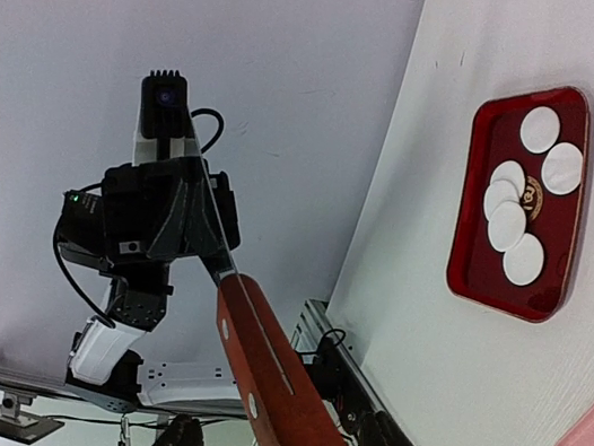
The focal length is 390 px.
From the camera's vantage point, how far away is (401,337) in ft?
1.75

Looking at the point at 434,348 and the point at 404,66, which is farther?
the point at 404,66

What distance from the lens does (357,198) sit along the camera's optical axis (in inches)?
28.91

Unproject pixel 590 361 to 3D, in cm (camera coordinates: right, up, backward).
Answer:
(26.4, -12.2, -26.5)

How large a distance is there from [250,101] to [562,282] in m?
0.52

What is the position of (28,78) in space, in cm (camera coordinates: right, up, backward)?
(-42.9, 23.7, -49.4)

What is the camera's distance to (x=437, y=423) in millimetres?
421

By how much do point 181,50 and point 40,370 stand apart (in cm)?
69.3

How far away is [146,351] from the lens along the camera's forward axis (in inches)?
27.88

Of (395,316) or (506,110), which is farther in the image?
(395,316)

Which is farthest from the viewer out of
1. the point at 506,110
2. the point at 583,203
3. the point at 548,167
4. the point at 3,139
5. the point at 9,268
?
the point at 9,268

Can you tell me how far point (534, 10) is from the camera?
14.97 inches

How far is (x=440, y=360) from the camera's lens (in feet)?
1.47

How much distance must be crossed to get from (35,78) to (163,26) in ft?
0.74

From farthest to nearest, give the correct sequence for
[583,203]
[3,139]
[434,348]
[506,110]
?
[3,139], [434,348], [506,110], [583,203]

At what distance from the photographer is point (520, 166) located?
1.263 ft

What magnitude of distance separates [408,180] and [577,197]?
0.31 m

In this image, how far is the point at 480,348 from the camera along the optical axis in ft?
1.30

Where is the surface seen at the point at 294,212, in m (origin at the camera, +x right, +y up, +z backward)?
(-0.005, 0.018, -0.708)

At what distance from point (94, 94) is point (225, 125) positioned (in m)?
0.22

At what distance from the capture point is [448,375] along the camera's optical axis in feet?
1.40

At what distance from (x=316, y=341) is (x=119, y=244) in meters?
0.55

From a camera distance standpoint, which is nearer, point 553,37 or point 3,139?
point 553,37
